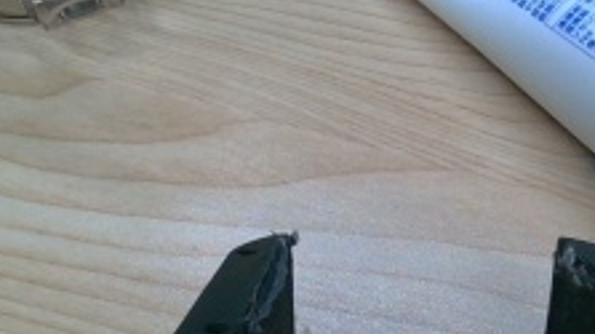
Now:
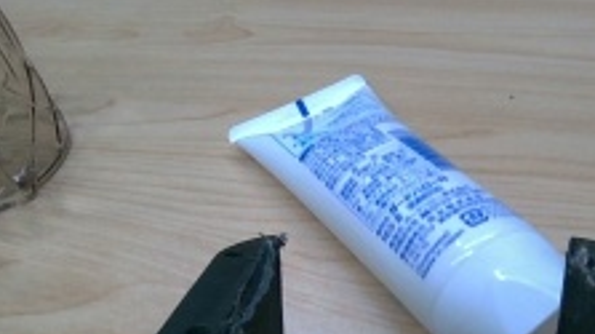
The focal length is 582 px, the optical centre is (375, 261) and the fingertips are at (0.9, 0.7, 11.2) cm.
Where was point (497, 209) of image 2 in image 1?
out of view
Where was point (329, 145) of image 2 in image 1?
out of view
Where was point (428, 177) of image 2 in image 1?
out of view
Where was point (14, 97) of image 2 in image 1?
out of view
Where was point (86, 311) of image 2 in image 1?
[192, 146]
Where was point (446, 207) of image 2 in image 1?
out of view
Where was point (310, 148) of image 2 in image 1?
out of view
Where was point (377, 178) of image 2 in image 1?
out of view
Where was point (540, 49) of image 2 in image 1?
out of view
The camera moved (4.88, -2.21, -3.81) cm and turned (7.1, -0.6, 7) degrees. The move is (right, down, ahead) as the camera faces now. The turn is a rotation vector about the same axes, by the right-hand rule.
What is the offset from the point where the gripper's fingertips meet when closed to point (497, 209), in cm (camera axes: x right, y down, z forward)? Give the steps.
Same point in image 1: out of view, so can't triangulate
Estimated depth ≈ 15.4 cm
Right of the camera = (x - centre x) × depth / focal length = (497 - 375) × 15.4 / 582 = 3.2 cm
Down from the camera = (y - centre y) × depth / focal length = (209 - 261) × 15.4 / 582 = -1.4 cm
From the fingertips = (right, down, depth) - fingertips = (3.2, -1.4, 15.4) - (0.9, 0.7, 11.2) = (2.3, -2.1, 4.2) cm
Between the fingers? no
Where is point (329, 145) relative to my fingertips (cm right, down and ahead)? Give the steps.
Same point in image 1: out of view, so can't triangulate
Estimated depth ≈ 19.3 cm
Right of the camera = (x - centre x) × depth / focal length = (329 - 375) × 19.3 / 582 = -1.5 cm
Down from the camera = (y - centre y) × depth / focal length = (145 - 261) × 19.3 / 582 = -3.8 cm
From the fingertips = (right, down, depth) - fingertips = (-1.5, -3.8, 19.3) - (0.9, 0.7, 11.2) = (-2.4, -4.5, 8.1) cm
Between the fingers? no
